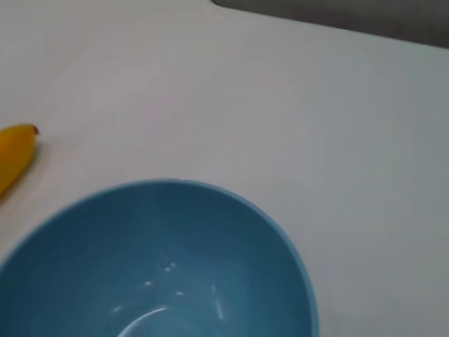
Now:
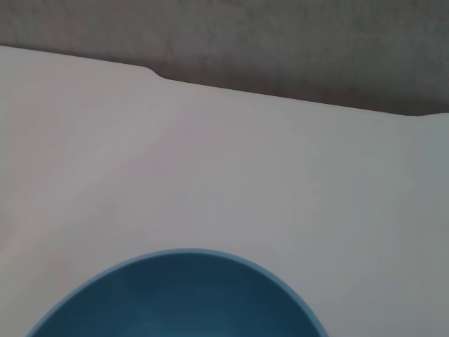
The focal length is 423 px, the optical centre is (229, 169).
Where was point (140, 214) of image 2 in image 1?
[190, 142]
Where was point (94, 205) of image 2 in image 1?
[144, 130]
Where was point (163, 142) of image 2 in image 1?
[213, 72]
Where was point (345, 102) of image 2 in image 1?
[409, 37]
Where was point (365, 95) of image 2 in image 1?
[433, 29]
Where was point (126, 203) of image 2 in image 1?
[176, 131]
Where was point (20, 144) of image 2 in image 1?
[68, 66]
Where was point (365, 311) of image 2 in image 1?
[425, 251]
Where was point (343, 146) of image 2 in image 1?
[406, 83]
